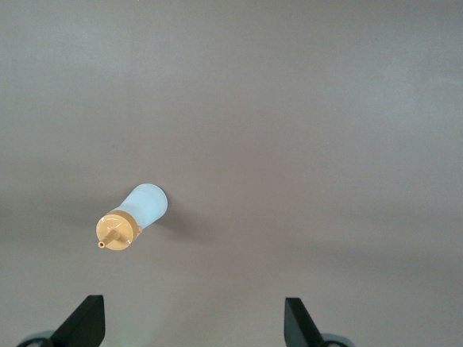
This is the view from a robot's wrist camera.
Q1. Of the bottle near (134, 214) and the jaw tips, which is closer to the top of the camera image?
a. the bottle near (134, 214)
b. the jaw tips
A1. a

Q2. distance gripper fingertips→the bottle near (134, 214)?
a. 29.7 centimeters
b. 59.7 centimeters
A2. a

